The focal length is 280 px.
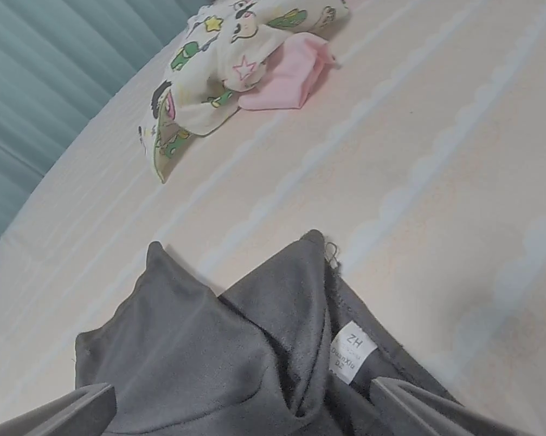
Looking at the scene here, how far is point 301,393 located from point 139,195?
30.9 centimetres

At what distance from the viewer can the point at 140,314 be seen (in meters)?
0.201

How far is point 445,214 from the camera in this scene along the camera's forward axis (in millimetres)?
143

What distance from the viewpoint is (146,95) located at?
64.3 cm

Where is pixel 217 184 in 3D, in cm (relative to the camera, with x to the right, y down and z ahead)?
(-5.1, -3.1, 25.8)

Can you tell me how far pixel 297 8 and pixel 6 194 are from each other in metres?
1.776

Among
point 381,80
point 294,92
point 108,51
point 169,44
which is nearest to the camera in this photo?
point 381,80

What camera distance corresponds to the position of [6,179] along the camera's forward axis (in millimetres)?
1143

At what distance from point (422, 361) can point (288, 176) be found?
0.154 m

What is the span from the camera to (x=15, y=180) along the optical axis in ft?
3.860

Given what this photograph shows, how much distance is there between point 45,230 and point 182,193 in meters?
0.483

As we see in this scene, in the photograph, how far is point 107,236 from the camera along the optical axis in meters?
0.322

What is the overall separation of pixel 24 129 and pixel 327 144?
1.640m

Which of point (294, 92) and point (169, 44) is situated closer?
point (294, 92)

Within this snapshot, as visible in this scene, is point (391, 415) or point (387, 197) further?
point (387, 197)

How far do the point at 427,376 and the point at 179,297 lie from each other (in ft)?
0.526

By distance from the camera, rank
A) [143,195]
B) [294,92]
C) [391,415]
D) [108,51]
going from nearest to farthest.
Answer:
[391,415]
[294,92]
[143,195]
[108,51]

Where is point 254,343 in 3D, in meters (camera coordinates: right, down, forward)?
(-0.008, 0.064, 0.135)

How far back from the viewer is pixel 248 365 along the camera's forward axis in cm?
13.0

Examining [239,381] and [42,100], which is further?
[42,100]

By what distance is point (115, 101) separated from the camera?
0.935m

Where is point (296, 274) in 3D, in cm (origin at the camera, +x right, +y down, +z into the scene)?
(1.3, 3.0, 14.9)

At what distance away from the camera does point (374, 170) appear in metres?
0.183
